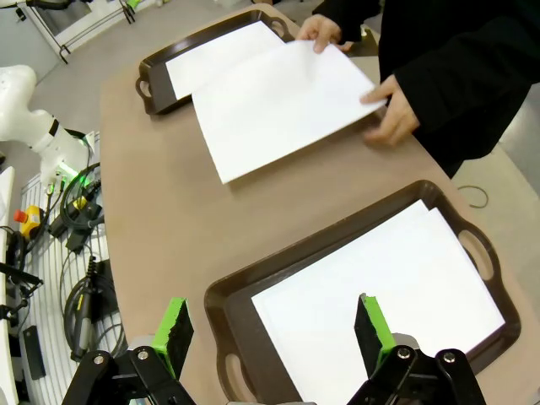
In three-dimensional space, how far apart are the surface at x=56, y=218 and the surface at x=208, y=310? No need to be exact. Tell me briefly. Somewhere around 65 cm.
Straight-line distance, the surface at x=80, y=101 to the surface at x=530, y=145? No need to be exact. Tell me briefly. About 357 cm, straight-line.
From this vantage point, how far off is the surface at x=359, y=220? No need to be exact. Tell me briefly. 43 cm from the camera.
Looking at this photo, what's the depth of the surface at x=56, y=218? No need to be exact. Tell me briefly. It's about 74 cm away.
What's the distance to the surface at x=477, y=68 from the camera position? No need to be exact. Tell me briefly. The depth is 33 cm.
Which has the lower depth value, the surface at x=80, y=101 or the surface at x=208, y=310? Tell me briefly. The surface at x=208, y=310 is closer to the camera.
